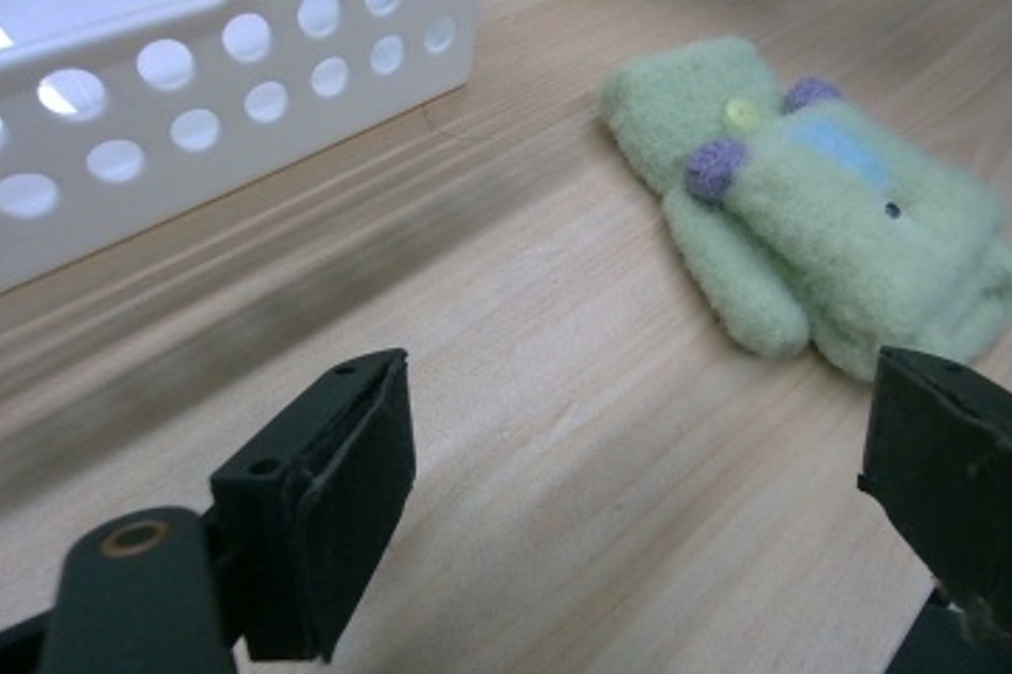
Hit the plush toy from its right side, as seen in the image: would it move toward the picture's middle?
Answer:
Yes
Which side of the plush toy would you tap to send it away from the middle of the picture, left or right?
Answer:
Left
